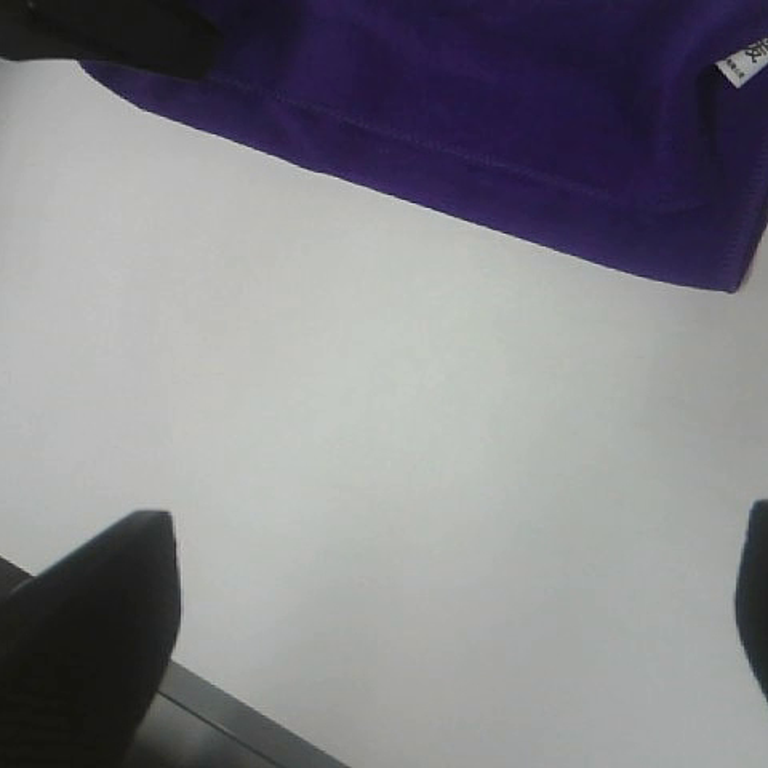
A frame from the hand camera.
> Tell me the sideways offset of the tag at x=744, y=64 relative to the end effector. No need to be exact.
right by 11 centimetres
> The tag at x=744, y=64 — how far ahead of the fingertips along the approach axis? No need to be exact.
about 20 centimetres
